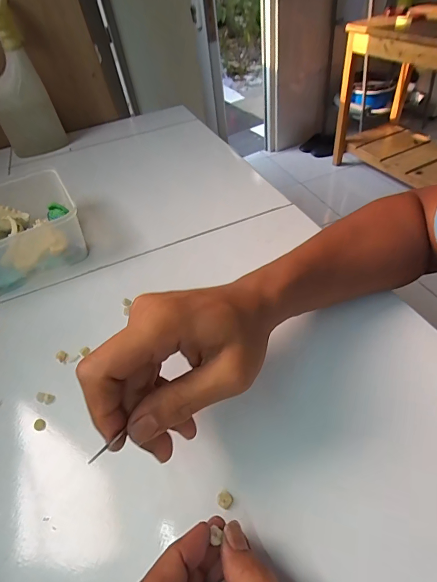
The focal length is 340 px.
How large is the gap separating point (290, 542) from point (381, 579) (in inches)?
2.15

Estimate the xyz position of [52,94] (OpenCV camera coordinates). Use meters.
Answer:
(-0.337, -0.400, 0.683)

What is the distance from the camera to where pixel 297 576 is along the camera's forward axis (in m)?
0.208

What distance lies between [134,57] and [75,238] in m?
1.065

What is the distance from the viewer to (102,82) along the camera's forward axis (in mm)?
693

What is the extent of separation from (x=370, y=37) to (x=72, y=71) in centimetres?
133.4

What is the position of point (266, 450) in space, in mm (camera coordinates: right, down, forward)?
(37, 121, 258)

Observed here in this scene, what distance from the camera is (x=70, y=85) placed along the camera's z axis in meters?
0.676

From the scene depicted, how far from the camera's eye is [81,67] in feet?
2.155

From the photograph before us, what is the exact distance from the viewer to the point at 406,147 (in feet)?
5.620

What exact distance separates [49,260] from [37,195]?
4.71 inches

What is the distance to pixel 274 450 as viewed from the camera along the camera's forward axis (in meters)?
0.258

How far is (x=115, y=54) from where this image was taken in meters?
1.251

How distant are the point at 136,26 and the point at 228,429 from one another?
1231 millimetres

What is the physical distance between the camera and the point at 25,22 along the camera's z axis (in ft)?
1.926

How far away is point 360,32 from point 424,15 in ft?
0.952

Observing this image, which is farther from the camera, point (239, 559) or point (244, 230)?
point (244, 230)

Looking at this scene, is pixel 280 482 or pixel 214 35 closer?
pixel 280 482

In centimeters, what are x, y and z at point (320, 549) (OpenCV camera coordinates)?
(6.4, 16.4, 21.6)

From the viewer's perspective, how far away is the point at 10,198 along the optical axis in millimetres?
465

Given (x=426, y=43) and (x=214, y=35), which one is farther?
(x=426, y=43)

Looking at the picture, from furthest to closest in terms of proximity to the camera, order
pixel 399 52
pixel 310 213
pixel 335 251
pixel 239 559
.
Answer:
pixel 310 213 → pixel 399 52 → pixel 335 251 → pixel 239 559

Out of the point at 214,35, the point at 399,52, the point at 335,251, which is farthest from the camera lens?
the point at 399,52
